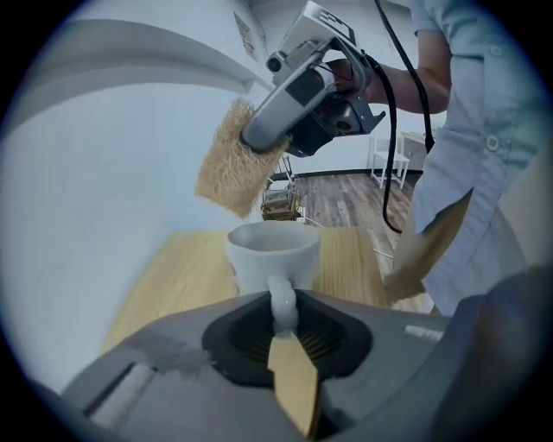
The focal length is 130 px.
Estimate how far from the lens the point at (289,103) is. (Unit: cm) No need to be exact. Leave out the unit.
=> 7
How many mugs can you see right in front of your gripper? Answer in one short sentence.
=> There is one mug in front of the gripper.
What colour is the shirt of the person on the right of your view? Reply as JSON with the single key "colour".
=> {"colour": "light blue"}
Does the white cup near (272,255) or the point at (202,116) sit farther from the camera?
=> point at (202,116)
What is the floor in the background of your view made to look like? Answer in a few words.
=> Wooden planks
